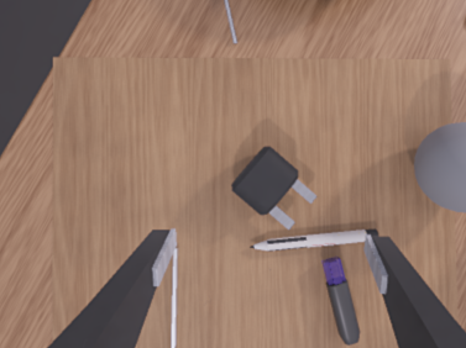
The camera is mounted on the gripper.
To grab the pen at (315, 240), do I steer left or right?

right

How far must the arm move sideways so the gripper is aligned with the ball at (465, 167)? A rough figure will do. Spell it out.

right by one hundred nine millimetres

What left-right and up-down translation of the end effector aligns it with the driver bit at (174, 301), leaving depth alone? A rough figure will do. Spell it out.

left by sixty-three millimetres, then down by one hundred seven millimetres

Operator question: how far should I jog the arm left/right and up/down to center on the plug at (341, 301)? A rough figure will do. Spell it out.

right by forty-six millimetres, then down by one hundred six millimetres

43 millimetres forward along the gripper axis — would that still leave it short of the plug at (270, 184)? True or false?

true

How far in front of the end effector tip, along its axis, is the ball at (465, 167)? A rough figure will do. Spell it out.

ninety-two millimetres

What distance lies between point (279, 337) and the tips of the gripper? A rough figure will do. Spell it out.

one hundred sixty-five millimetres

